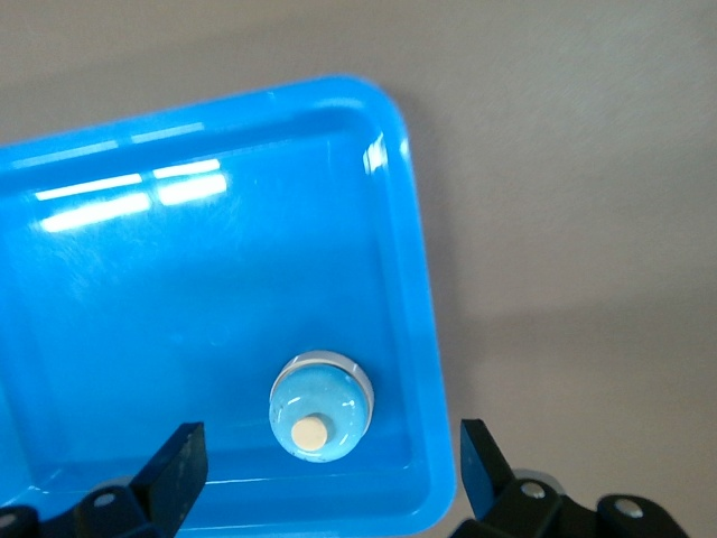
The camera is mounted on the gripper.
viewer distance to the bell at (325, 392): 9.6 inches
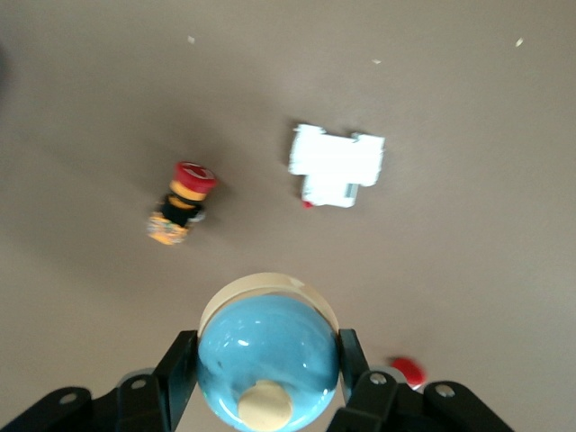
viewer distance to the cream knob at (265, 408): 4.6 inches
